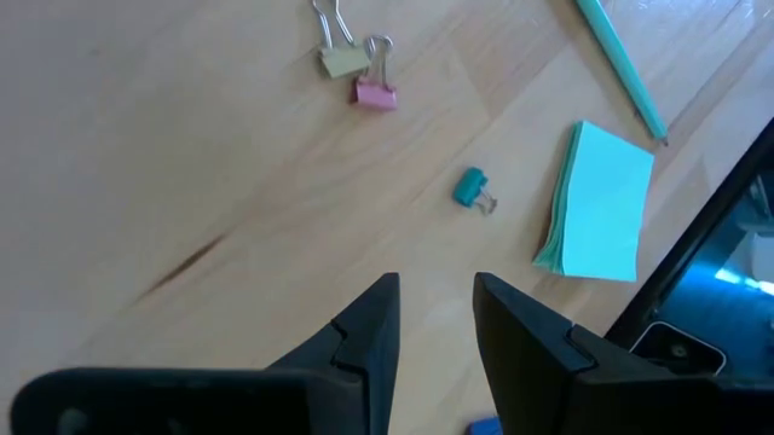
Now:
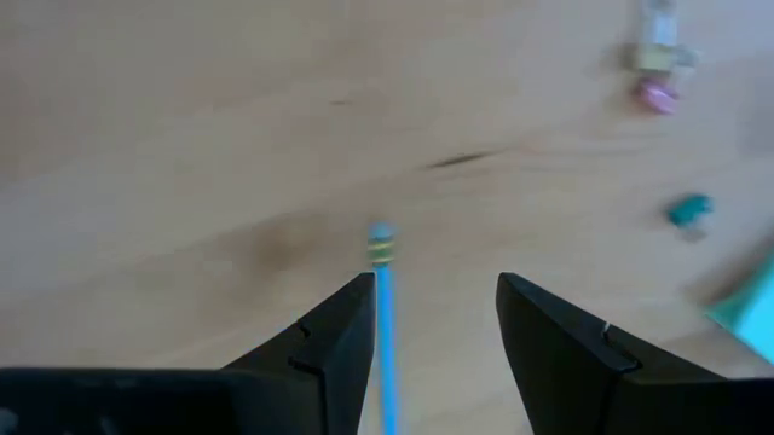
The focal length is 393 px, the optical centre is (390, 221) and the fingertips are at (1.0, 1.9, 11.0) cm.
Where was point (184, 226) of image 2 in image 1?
out of view
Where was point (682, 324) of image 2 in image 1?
[524, 283]
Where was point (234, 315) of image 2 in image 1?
out of view
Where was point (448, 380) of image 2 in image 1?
out of view
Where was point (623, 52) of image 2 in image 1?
[316, 61]
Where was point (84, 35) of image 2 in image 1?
out of view
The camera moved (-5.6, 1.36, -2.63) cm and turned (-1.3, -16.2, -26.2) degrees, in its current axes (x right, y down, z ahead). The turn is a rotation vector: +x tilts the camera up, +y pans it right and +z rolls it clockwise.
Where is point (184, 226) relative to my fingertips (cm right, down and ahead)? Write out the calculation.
Match in image 1: out of view, so can't triangulate
Depth ≈ 16.5 cm
Right of the camera = (x - centre x) · depth / focal length = (184 - 390) · 16.5 / 393 = -8.6 cm
Down from the camera = (y - centre y) · depth / focal length = (226 - 221) · 16.5 / 393 = 0.2 cm
Offset = (right, down, depth) - fingertips = (-8.6, 0.2, 16.5) - (1.0, 1.9, 11.0) = (-9.6, -1.7, 5.5) cm
Would closing now pinch that exact spot? no
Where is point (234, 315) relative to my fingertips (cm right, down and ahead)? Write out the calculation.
Match in image 1: out of view, so can't triangulate
Depth ≈ 18.5 cm
Right of the camera = (x - centre x) · depth / focal length = (234 - 390) · 18.5 / 393 = -7.3 cm
Down from the camera = (y - centre y) · depth / focal length = (315 - 221) · 18.5 / 393 = 4.4 cm
Offset = (right, down, depth) - fingertips = (-7.3, 4.4, 18.5) - (1.0, 1.9, 11.0) = (-8.3, 2.5, 7.5) cm
Would closing now pinch that exact spot? no
